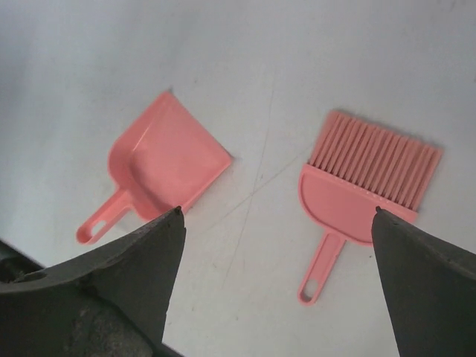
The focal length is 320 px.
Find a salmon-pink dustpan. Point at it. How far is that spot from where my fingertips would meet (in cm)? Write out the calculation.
Where the fingertips would meet: at (278, 215), depth ~ 14.9 cm
Salmon-pink dustpan: at (169, 159), depth ~ 41.2 cm
Ahead = object depth - fingertip depth = 41.2 - 14.9 = 26.3 cm
Right of the fingertips ~ -14.4 cm
Down from the fingertips ~ -4.2 cm
Total distance = sqrt(ahead**2 + right**2 + down**2) = sqrt(26.3**2 + (-14.4)**2 + (-4.2)**2) = 30.3 cm
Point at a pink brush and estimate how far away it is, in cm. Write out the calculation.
Location: (368, 170)
Edges: (315, 301), (385, 129)
Apparent span = sqrt((385 - 315)**2 + (301 - 129)**2) = 186 px
Real span ~ 18.6 cm
Depth = focal length * real span / apparent span = 320 * 18.6 / 186 = 32.0 cm
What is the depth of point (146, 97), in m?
0.437
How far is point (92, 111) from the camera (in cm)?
47.4
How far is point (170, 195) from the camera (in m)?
0.405
